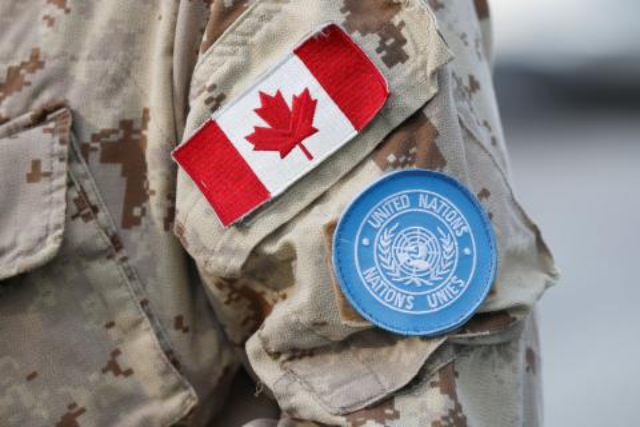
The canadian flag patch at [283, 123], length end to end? About 3.9 inches.
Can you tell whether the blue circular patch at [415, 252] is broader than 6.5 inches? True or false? false
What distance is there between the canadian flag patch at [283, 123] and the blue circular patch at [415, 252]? That's roughly 3.4 inches.
